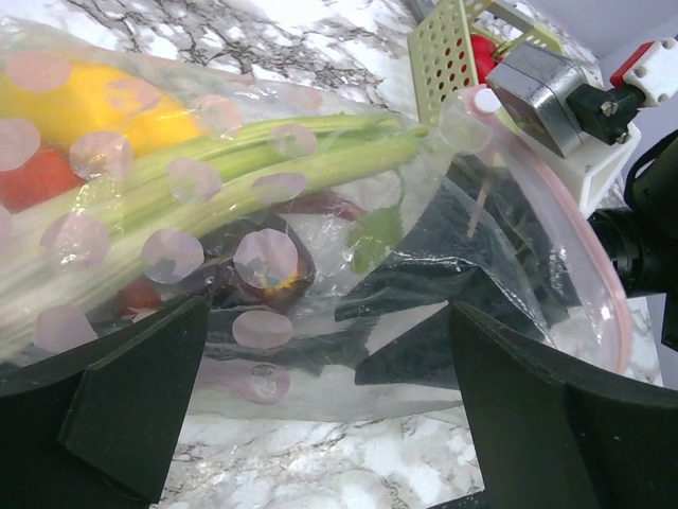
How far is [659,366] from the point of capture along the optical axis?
2.284ft

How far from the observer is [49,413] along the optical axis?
7.0 cm

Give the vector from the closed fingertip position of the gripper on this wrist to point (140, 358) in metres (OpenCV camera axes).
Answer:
(-0.043, 0.005, -0.049)

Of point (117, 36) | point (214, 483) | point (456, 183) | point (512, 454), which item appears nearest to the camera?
point (512, 454)

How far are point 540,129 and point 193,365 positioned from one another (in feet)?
0.566

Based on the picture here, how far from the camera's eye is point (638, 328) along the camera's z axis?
68.0cm

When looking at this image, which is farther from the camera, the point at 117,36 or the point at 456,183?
the point at 117,36

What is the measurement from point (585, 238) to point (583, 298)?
2.6 centimetres

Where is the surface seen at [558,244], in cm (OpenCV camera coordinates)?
(9.5, -0.7, 18.1)

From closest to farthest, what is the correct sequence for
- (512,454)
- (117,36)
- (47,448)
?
(47,448) < (512,454) < (117,36)

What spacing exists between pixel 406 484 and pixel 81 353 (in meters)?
0.331

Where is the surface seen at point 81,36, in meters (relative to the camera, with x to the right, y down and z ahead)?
(-0.176, -0.150, 0.276)

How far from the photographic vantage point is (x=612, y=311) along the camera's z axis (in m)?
0.174

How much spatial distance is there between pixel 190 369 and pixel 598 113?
180 mm

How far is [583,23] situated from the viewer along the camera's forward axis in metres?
0.765

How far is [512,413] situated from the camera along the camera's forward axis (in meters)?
0.092

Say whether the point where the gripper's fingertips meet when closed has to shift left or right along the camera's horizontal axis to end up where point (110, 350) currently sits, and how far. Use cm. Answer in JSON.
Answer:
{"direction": "left", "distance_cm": 4.6}

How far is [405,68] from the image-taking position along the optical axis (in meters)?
0.468

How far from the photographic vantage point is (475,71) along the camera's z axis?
1.283 ft

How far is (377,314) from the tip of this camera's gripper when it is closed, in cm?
6.1

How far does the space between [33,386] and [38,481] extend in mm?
16

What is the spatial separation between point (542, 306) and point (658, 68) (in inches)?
4.12

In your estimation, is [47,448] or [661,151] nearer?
[47,448]

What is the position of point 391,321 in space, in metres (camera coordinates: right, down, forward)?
(0.024, 0.031, 0.205)

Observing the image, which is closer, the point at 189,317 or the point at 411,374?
the point at 189,317

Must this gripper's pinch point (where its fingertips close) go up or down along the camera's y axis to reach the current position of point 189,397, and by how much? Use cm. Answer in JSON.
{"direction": "down", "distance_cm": 2.5}

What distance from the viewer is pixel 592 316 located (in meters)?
0.175
